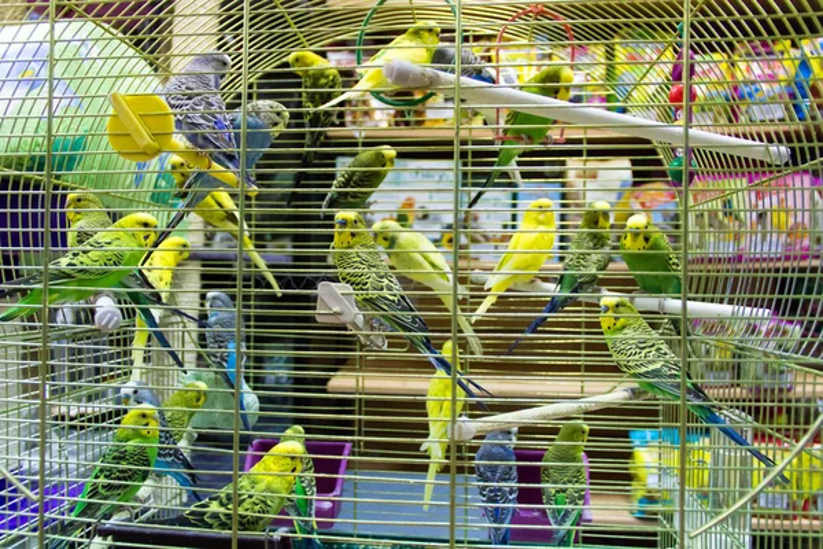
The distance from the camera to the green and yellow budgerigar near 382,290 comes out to sixty-six centimetres.
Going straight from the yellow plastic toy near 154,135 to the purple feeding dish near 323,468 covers forty-nine centimetres.
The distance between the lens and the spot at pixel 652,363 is sixty-three centimetres.
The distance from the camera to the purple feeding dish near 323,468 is ninety-four centimetres.
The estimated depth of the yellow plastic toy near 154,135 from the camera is fifty-nine centimetres.
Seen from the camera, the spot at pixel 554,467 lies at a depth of seventy-three centimetres.
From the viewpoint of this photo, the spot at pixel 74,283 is sixty-three centimetres away.
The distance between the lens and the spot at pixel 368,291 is sixty-five centimetres.
